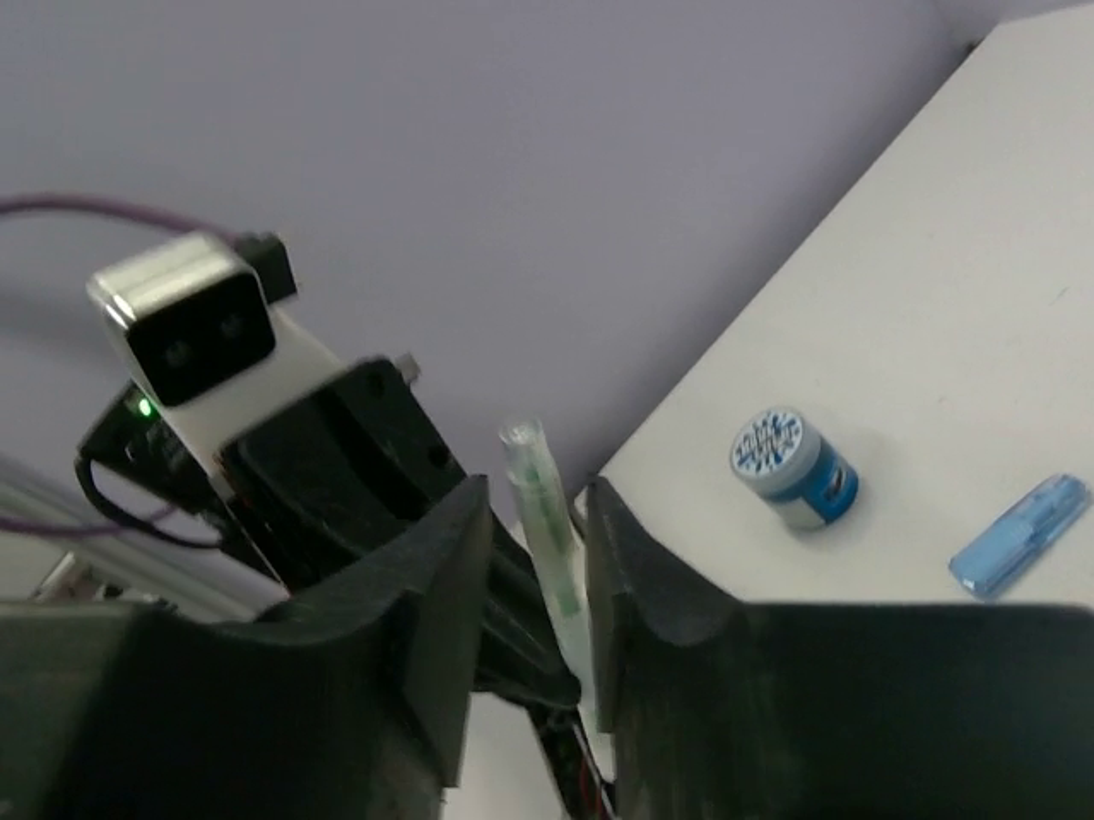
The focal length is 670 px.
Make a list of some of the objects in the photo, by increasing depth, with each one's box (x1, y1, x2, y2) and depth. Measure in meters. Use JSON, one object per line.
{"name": "blue plastic case", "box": [949, 475, 1091, 600], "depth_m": 0.371}
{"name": "blue jar", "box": [730, 407, 858, 530], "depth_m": 0.461}

